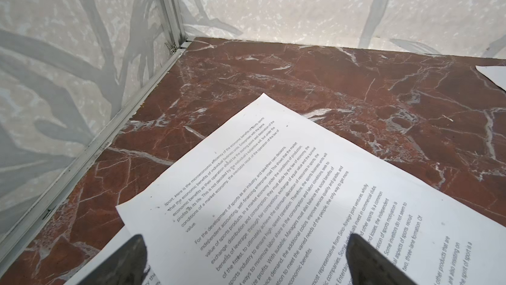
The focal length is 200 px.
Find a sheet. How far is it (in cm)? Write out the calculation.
Pixel: (250, 215)
Opposite edges: (122, 203), (458, 202)
Size in pixels = √((458 − 122)² + (203 − 202)²) = 336 px
True size ≈ 30.4 cm
Depth = focal length × true size / size in pixels = 200 × 30.4 / 336 = 18.1 cm
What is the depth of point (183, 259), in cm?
15.9
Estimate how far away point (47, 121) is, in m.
0.248
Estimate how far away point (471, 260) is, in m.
0.152
